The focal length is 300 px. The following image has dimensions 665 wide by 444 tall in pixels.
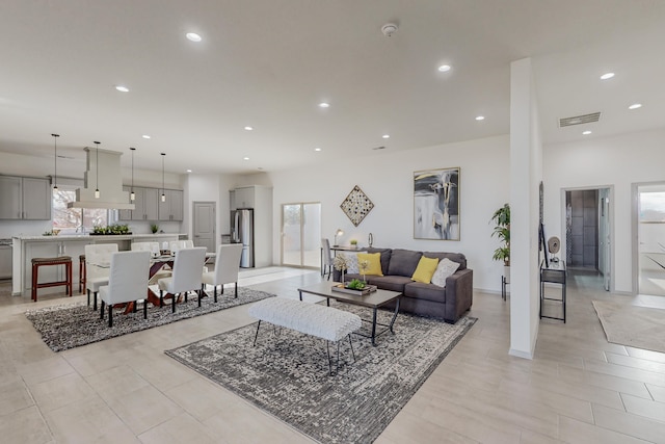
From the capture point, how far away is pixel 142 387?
251 centimetres

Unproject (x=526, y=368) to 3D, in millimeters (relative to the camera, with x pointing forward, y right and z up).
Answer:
(2805, 1800, -1361)

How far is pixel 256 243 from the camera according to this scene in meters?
9.26

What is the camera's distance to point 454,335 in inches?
143

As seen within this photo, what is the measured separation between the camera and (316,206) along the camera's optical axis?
8797 millimetres

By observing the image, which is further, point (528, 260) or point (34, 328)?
point (34, 328)

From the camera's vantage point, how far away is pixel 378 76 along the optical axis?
10.9 ft

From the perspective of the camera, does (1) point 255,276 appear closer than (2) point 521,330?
No

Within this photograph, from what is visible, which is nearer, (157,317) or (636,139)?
(157,317)

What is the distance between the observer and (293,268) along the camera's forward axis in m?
9.03

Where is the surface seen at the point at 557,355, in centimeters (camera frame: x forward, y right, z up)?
(309, 230, -136)

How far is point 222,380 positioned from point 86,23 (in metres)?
3.12

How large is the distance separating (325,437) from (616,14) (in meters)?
3.74

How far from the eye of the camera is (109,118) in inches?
179

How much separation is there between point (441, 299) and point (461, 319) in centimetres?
45

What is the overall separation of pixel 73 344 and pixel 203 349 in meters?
1.46

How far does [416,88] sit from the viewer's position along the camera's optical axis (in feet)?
11.9

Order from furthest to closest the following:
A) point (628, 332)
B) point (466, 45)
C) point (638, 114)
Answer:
point (638, 114) > point (628, 332) > point (466, 45)

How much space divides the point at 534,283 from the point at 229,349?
3538 millimetres

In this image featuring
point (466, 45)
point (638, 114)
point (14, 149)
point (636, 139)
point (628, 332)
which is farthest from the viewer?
point (14, 149)

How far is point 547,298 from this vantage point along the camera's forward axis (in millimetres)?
5230

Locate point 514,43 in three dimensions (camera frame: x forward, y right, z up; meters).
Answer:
(2.71, 1.64, 1.61)

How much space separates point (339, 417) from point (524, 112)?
10.4 feet
